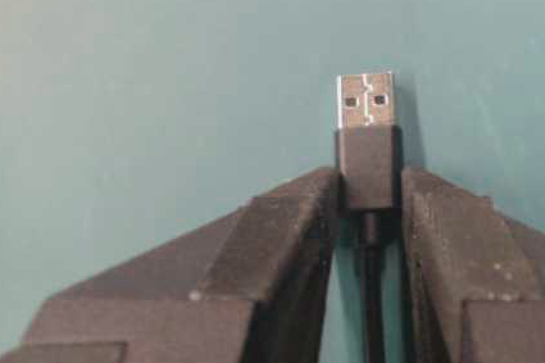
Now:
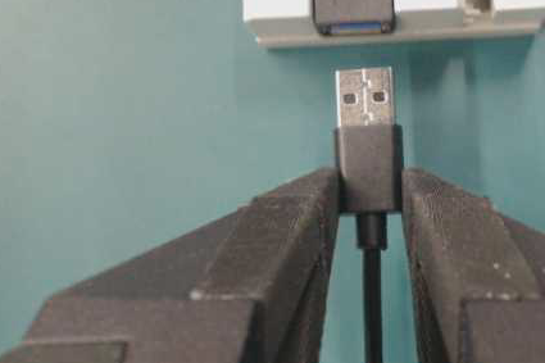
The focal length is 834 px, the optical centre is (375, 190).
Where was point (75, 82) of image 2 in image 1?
out of view
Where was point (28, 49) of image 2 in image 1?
out of view
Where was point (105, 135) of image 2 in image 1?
out of view
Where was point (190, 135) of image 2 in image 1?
out of view
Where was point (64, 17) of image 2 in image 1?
out of view
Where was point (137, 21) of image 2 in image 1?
out of view
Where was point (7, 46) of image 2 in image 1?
out of view
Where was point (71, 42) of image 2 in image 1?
out of view
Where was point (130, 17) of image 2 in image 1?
out of view
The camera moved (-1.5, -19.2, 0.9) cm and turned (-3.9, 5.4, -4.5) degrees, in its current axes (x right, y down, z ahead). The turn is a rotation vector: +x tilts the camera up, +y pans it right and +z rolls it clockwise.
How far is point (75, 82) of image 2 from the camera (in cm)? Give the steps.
Same point in image 1: out of view, so can't triangulate
Depth by eye: about 18.3 cm
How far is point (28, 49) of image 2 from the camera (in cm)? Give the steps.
Same point in image 1: out of view, so can't triangulate
Depth by eye: about 18.2 cm
